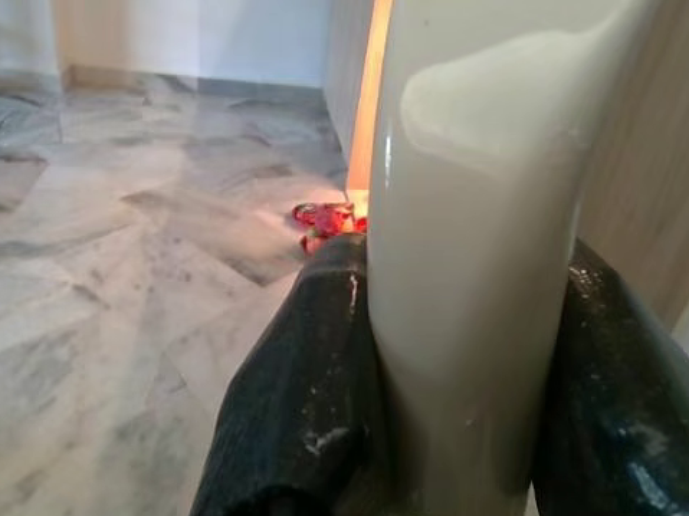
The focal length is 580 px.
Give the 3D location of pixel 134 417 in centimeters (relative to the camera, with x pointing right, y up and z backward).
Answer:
(-37.4, -28.4, -105.8)

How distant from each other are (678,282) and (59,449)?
42.11 inches

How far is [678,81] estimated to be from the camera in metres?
0.789

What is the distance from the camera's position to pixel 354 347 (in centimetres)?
6.1

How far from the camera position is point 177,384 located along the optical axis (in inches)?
45.08

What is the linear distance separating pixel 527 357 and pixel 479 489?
0.056ft

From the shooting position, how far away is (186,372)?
46.24 inches

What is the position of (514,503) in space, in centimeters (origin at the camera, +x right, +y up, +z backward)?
(2.1, -3.0, -7.1)

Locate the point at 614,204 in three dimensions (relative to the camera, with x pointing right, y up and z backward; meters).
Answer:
(0.408, 0.081, -0.869)

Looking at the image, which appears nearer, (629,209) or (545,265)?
(545,265)

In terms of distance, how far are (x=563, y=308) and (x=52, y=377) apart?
121.9cm

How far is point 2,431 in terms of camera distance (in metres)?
0.996

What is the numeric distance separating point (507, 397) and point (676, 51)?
0.883m

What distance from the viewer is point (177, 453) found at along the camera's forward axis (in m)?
1.007

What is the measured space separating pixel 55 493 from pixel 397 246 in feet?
3.395

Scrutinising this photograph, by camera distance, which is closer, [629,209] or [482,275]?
[482,275]

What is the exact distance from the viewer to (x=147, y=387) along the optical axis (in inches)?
44.39

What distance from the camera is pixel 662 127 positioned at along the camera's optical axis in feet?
2.673

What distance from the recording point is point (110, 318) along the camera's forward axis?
4.210ft
